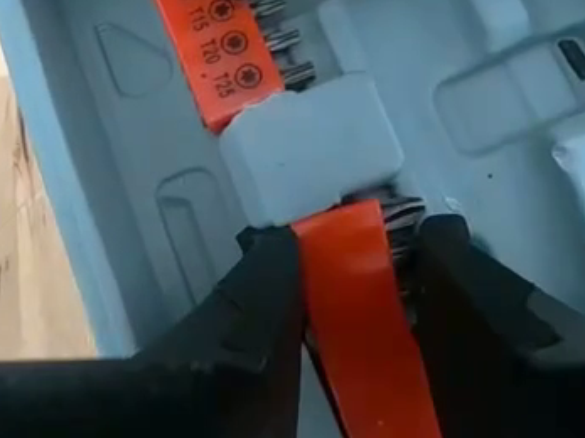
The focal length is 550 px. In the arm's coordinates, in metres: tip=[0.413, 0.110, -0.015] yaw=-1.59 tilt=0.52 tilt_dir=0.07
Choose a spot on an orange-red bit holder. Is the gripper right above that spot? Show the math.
Orange-red bit holder: pixel (370, 352)
Where the gripper would land: (361, 246)
Offset right in the picture: about 0.000 m
Offset up in the picture: about -0.016 m
Picture right, in the arm's axes = (cos(yaw), sin(yaw)) = (cos(-1.59), sin(-1.59)) = (-0.019, -1.000)
Picture up, in the arm's axes = (-sin(yaw), cos(yaw)) = (1.000, -0.019)
Move = offset right * picture right + offset up * picture up = 0.000 * (-0.019, -1.000) + (-0.016) * (1.000, -0.019) = (-0.016, 0.000) m
Target = tip + move = (0.413, 0.110) + (-0.016, 0.000) = (0.397, 0.110) m
Length of the move = sqrt((-0.016)^2 + 0.000^2) = 0.016 m
Lined up (within 0.02 m)? 0.016 < 0.02, so yes
